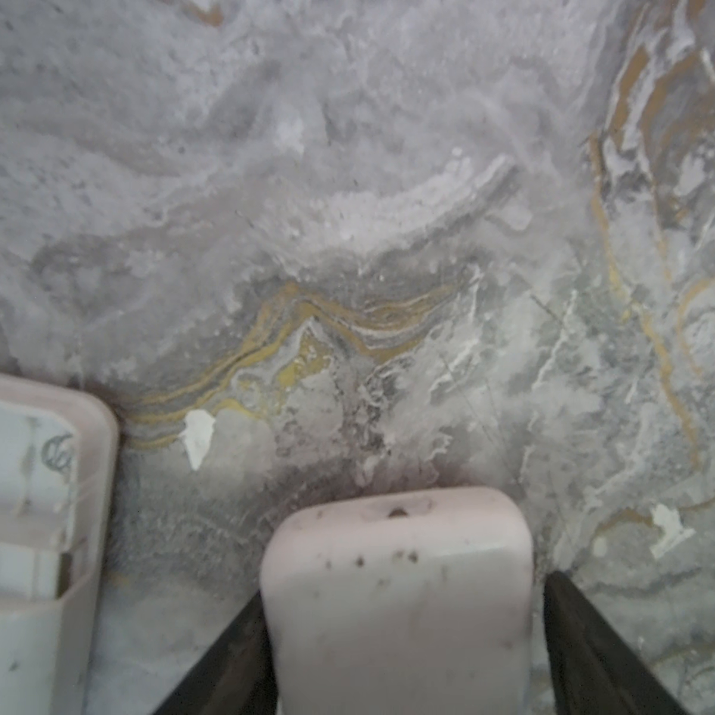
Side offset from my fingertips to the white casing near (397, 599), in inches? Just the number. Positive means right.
-0.1
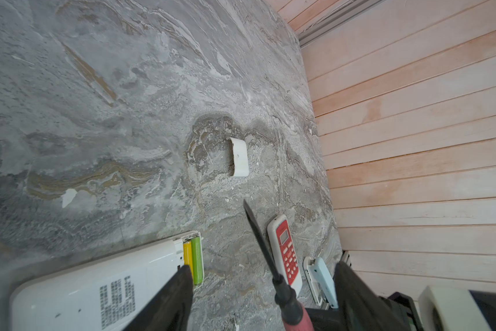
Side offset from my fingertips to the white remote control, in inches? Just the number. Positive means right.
1.1
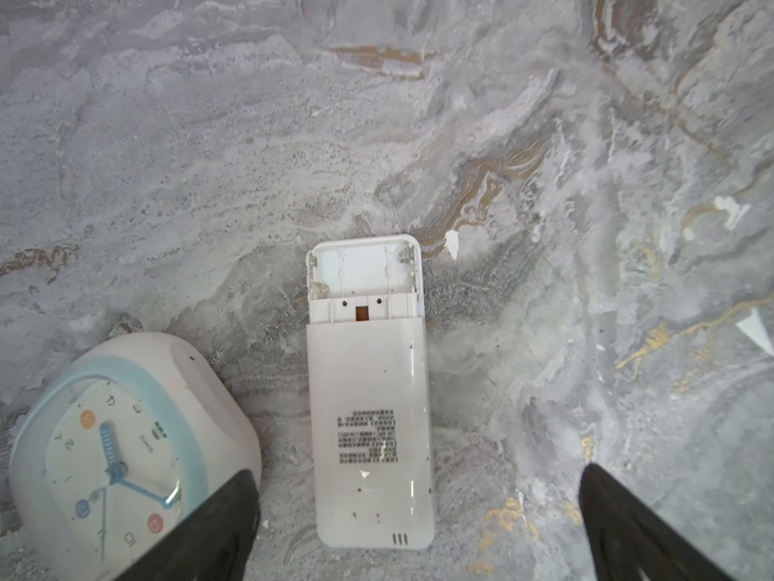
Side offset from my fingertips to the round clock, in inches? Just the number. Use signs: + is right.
-4.6
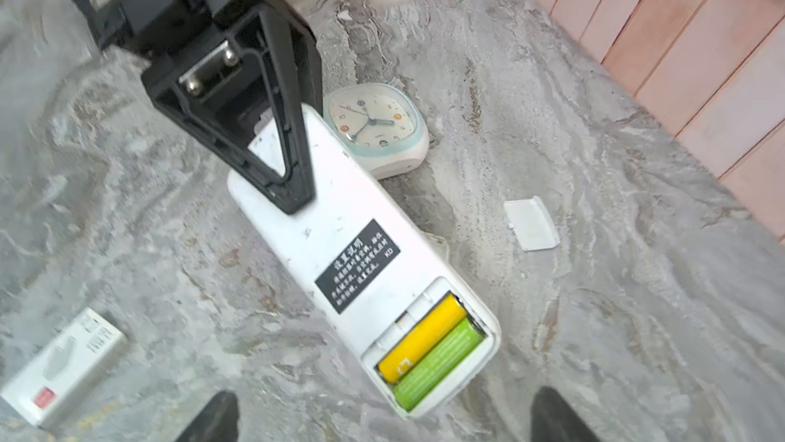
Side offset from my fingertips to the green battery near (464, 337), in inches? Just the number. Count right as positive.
1.3
